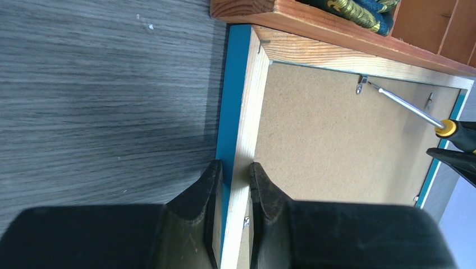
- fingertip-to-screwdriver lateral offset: 22.5 centimeters right
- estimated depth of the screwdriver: 25.1 centimeters
